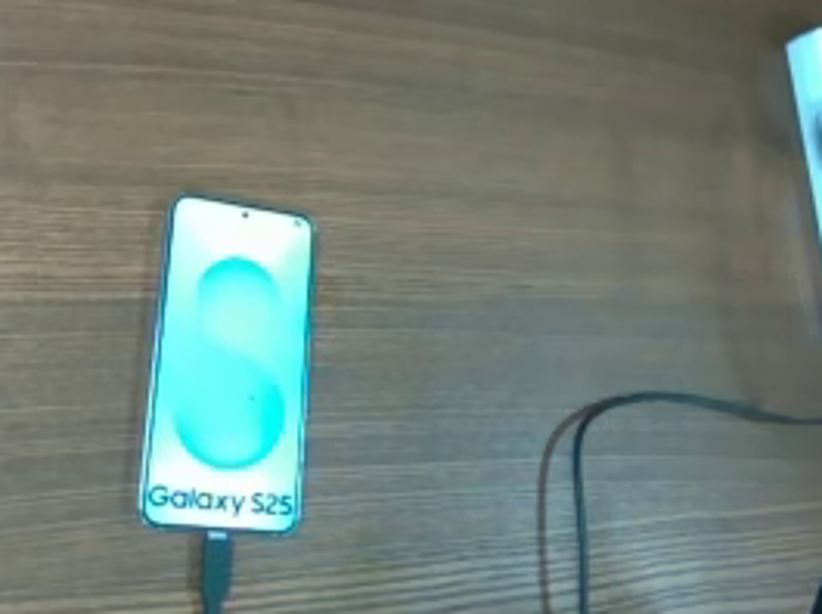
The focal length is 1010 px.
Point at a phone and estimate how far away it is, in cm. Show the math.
Pixel: (234, 305)
Endpoints: (220, 530), (234, 201)
Size in the image = √((234 - 220)² + (530 - 201)²) = 329 px
Real size ≈ 14.5 cm
Depth = focal length · real size / size in the image = 1010 · 14.5 / 329 = 44.5 cm
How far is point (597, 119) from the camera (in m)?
0.579
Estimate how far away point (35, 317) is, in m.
0.420
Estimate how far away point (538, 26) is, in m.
0.577
